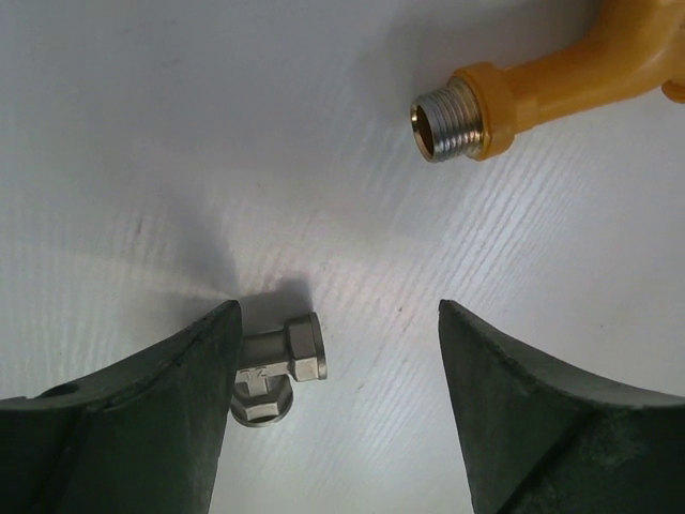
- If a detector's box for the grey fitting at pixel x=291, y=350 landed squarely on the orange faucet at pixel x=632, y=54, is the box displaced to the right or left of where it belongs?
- right
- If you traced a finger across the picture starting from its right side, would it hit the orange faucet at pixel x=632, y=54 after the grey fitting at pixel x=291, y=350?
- no
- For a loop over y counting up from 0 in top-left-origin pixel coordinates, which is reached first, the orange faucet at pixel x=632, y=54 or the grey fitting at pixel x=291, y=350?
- the orange faucet
